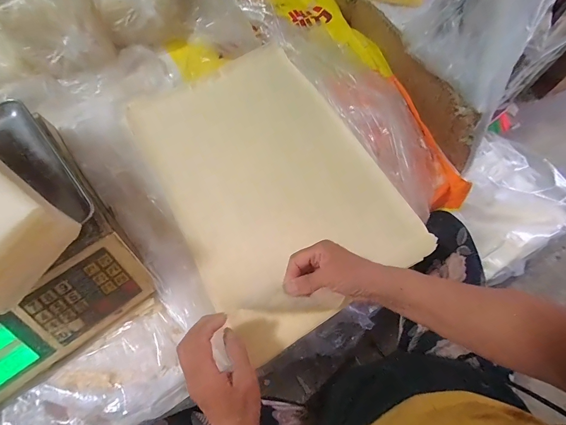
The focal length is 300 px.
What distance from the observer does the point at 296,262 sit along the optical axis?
37.2 cm

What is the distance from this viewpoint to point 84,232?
1.217 feet

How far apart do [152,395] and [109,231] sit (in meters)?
0.210

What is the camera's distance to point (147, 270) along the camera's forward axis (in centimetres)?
40.7

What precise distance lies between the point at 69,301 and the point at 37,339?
5.5cm

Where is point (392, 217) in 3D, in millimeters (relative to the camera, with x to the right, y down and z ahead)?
(175, 8, 484)

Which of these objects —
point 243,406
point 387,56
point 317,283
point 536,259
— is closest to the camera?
point 243,406

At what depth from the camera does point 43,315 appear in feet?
1.182

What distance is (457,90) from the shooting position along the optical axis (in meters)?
0.465

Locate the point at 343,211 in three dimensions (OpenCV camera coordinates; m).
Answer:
(0.099, -0.002, 0.499)

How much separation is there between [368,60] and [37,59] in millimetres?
611

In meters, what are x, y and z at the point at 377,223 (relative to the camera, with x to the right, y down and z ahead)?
(0.151, 0.018, 0.483)

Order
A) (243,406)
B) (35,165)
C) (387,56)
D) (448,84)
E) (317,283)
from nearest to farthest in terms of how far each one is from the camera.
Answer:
(243,406) → (317,283) → (35,165) → (448,84) → (387,56)

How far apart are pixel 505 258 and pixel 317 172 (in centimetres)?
60.8

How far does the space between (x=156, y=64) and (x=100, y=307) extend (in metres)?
0.446

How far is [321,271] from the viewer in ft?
1.154

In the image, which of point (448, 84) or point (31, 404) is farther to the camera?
point (448, 84)

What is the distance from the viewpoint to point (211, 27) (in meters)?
0.579

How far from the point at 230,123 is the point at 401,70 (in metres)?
0.337

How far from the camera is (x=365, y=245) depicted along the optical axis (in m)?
0.473

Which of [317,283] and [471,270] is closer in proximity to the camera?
[317,283]

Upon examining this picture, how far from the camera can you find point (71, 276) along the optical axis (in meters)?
0.366

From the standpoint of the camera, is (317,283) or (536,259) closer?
(317,283)
